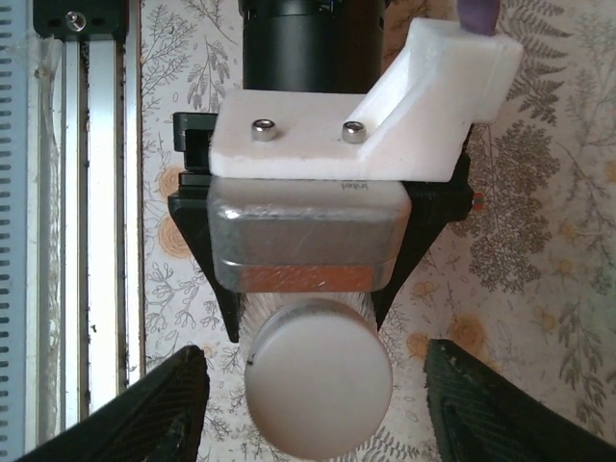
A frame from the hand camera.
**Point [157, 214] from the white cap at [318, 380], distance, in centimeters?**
24.9 centimeters

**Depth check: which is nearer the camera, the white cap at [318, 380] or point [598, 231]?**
the white cap at [318, 380]

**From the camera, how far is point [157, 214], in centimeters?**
30.2 centimeters

